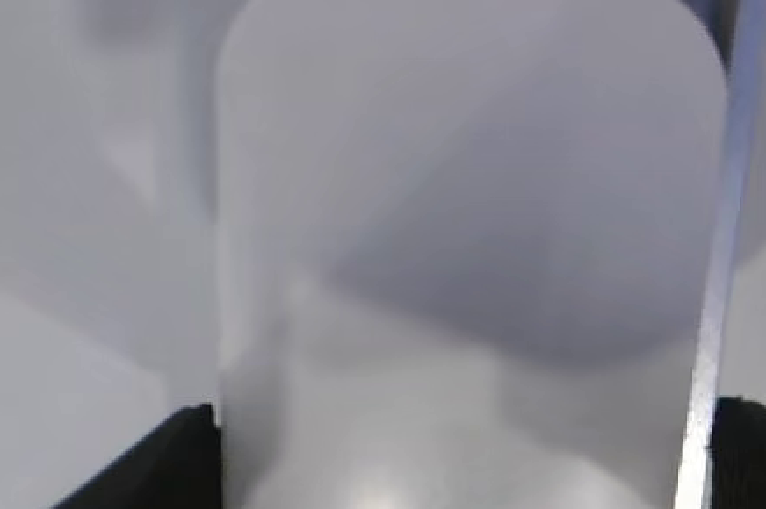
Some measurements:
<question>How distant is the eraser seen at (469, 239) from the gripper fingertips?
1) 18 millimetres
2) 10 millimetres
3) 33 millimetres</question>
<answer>3</answer>
